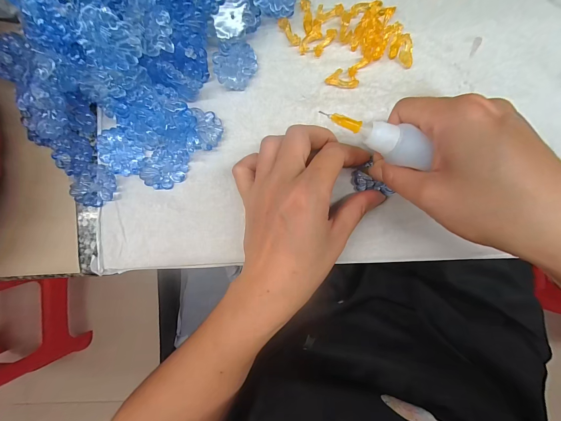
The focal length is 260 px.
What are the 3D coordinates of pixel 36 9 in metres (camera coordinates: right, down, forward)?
(-0.147, -0.121, 0.158)

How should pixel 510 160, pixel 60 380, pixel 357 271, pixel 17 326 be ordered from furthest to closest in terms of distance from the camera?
1. pixel 17 326
2. pixel 60 380
3. pixel 357 271
4. pixel 510 160

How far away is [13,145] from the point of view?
8.36 inches

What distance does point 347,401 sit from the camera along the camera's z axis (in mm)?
190

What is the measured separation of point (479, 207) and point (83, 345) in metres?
1.282

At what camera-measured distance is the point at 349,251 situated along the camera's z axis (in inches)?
7.72

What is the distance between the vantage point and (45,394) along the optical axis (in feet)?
3.026

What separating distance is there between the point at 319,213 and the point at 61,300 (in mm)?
1074

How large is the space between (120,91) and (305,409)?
0.827 ft

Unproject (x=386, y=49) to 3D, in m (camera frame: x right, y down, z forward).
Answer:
(0.077, -0.118, 0.191)

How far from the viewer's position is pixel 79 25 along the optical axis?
15.5cm

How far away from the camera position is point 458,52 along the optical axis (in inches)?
7.49

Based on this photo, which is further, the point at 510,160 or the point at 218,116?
the point at 218,116

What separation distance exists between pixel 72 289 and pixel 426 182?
3.706ft

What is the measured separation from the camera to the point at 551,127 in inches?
7.36

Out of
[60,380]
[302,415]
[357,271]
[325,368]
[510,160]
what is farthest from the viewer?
[60,380]

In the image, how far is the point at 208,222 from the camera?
20.4 cm

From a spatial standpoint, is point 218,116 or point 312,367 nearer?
point 218,116

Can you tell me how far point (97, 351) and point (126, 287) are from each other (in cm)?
24.9

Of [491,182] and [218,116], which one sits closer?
[491,182]

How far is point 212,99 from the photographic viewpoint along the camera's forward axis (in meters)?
0.204

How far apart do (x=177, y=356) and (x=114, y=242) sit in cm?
10.1

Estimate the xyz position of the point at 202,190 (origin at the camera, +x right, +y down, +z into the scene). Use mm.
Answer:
(-61, -16, 205)
